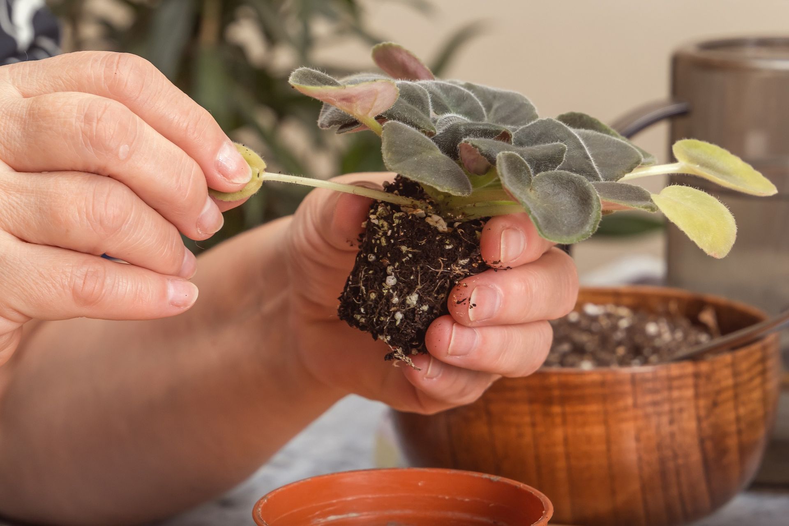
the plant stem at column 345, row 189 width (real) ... 0.003 meters
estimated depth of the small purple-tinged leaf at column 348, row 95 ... 0.340 meters
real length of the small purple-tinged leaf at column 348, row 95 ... 0.032 meters
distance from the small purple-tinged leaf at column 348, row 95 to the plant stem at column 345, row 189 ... 0.045 meters
